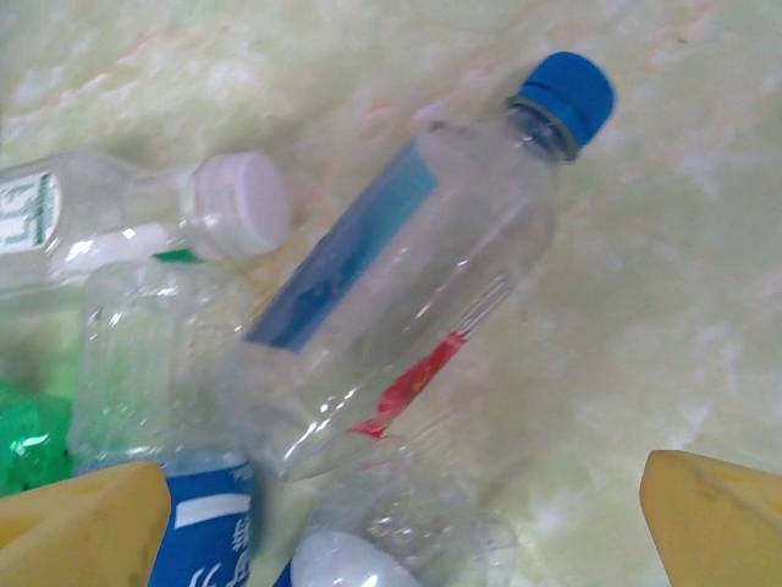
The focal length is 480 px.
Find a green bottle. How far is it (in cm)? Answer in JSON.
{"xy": [33, 421], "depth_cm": 18.3}
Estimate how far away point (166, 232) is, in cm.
18.4
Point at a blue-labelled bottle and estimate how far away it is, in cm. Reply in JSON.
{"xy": [452, 225], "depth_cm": 13.8}
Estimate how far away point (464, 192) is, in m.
0.14
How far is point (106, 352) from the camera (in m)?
0.16
